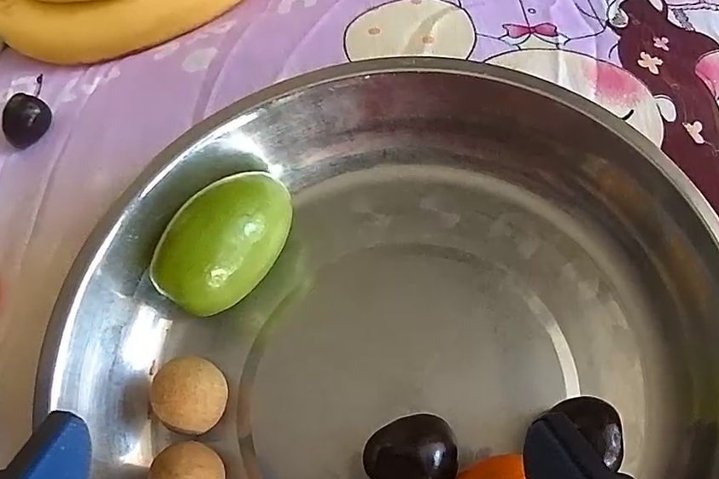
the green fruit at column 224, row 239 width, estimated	37mm
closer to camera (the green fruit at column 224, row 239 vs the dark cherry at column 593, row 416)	the dark cherry
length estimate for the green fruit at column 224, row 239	55mm
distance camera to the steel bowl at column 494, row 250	180mm
